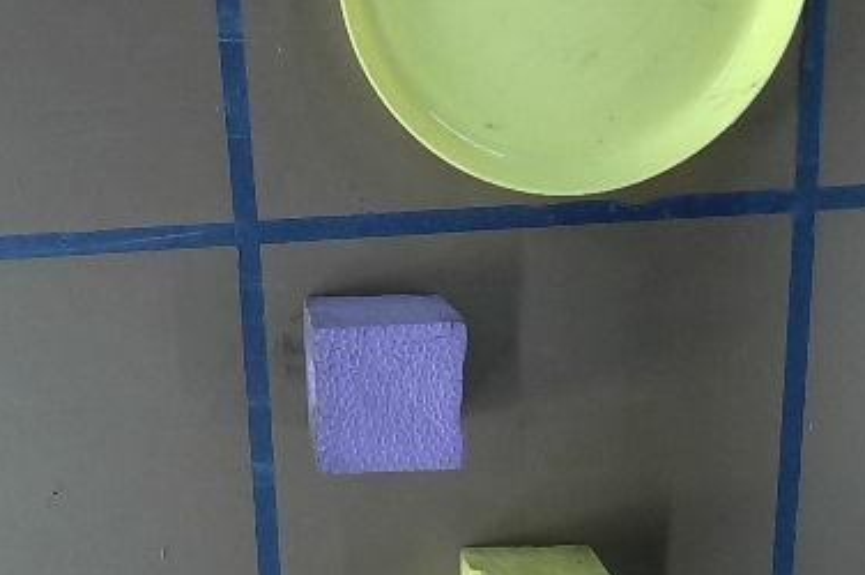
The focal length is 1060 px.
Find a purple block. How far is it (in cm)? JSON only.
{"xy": [385, 357], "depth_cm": 39.9}
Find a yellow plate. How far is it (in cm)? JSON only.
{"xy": [569, 12], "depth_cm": 42.8}
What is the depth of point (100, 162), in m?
0.437
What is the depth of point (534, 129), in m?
0.437
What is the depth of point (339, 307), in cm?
43.3
